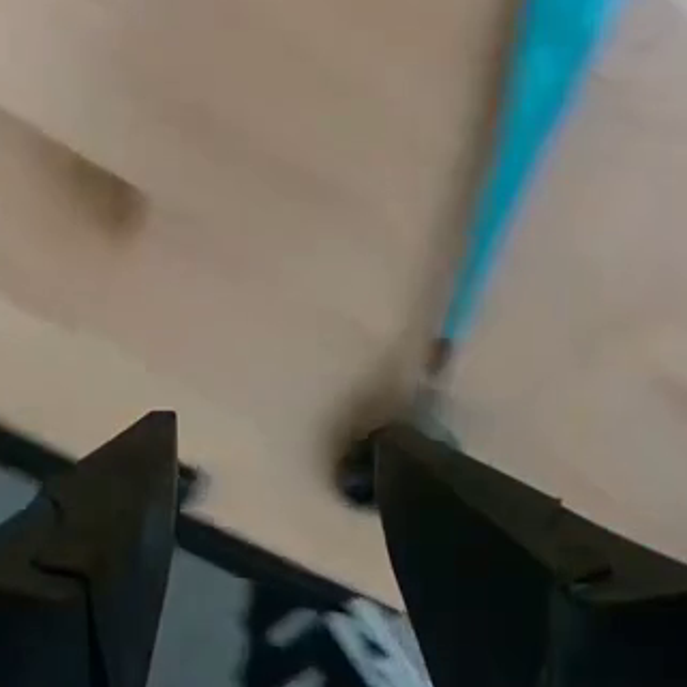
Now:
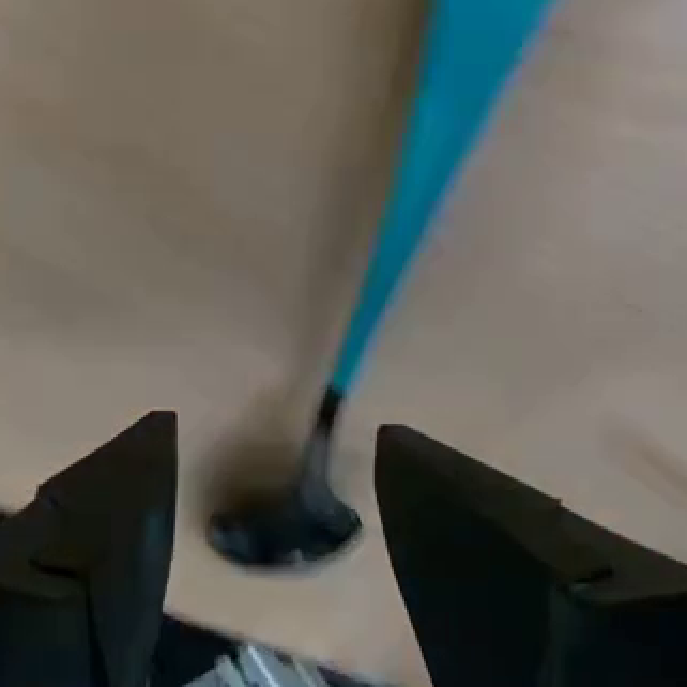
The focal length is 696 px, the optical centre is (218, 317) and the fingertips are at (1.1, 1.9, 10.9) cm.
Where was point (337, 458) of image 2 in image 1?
[447, 399]
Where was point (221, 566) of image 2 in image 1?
[344, 507]
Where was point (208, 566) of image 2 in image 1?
[332, 510]
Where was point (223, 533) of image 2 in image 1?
[350, 474]
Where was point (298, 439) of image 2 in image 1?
[411, 385]
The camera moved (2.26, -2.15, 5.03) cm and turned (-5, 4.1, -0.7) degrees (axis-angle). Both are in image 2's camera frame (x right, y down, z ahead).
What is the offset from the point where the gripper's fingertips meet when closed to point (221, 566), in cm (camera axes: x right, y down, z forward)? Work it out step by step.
Match in image 1: (344, 507)
Lens distortion: small
Corrected for the turn = (344, 507) rotated by (5, -4.1, 0.7) degrees = (289, 443)
Shift in y = 443 − 566 = -123 px
Pixels from centre = 443 − 317 = 126 px
Depth = (focal length × move down − pixels from centre × move ahead) ÷ shift = (696 × (-2.15) − 126 × 5.03) ÷ (-123) = (-1496.4 − 633.78) ÷ (-123) = -2130.18 ÷ (-123) = 17.3 cm
Right of the camera = (x − centre x) × depth ÷ focal length = (221 − 218) × 17.3 ÷ 696 = 0.1 cm
Down from the camera = (y − centre y) × depth ÷ focal length = (566 − 317) × 17.3 ÷ 696 = 6.2 cm
Offset = (right, down, depth) − fingertips = (0.1, 6.2, 17.3) − (1.1, 1.9, 10.9) = (-1.0, 4.3, 6.4) cm
Between the fingers? no
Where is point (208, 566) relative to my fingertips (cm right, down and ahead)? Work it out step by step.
Match in image 1: (332, 510)
Lens distortion: small
Corrected for the turn = (332, 510) rotated by (5, -4.1, 0.7) degrees = (278, 446)
Shift in y = 446 − 566 = -120 px
Pixels from centre = 446 − 317 = 129 px
Depth = (focal length × move down − pixels from centre × move ahead) ÷ shift = (696 × (-2.15) − 129 × 5.03) ÷ (-120) = (-1496.4 − 648.87) ÷ (-120) = -2145.27 ÷ (-120) = 17.9 cm
Right of the camera = (x − centre x) × depth ÷ focal length = (208 − 218) × 17.9 ÷ 696 = -0.3 cm
Down from the camera = (y − centre y) × depth ÷ focal length = (566 − 317) × 17.9 ÷ 696 = 6.4 cm
Offset = (right, down, depth) − fingertips = (-0.3, 6.4, 17.9) − (1.1, 1.9, 10.9) = (-1.4, 4.5, 7.0) cm
Between the fingers? no
